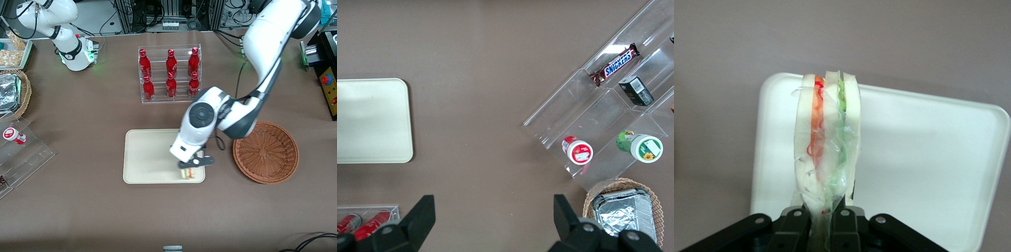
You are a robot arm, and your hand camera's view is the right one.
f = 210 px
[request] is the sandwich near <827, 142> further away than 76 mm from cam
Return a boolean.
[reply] true
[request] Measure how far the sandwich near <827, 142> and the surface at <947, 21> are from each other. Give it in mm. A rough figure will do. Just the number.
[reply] 293
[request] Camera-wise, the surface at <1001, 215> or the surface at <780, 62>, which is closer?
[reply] surface at <780, 62>
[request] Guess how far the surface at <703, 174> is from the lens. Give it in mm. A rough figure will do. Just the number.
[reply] 314
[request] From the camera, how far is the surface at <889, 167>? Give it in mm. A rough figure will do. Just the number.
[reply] 336
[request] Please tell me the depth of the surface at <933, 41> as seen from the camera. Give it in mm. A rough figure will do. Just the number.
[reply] 316
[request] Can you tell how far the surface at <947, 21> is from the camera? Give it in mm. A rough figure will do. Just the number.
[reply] 314
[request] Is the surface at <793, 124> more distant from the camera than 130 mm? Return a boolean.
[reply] true
